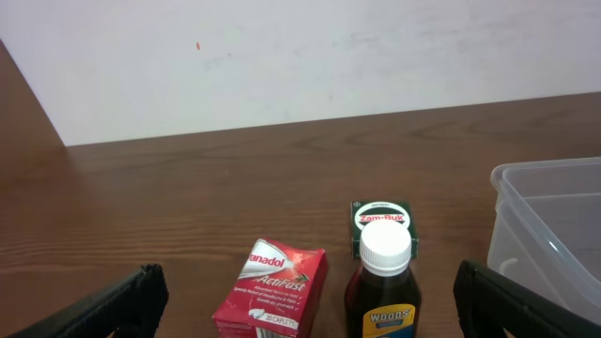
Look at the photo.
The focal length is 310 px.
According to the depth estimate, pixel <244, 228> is 14.6 inches from the camera.
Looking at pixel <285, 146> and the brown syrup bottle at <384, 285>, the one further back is pixel <285, 146>.
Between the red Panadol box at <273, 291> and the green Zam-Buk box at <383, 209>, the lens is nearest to the red Panadol box.
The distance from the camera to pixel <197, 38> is 21.1 inches.
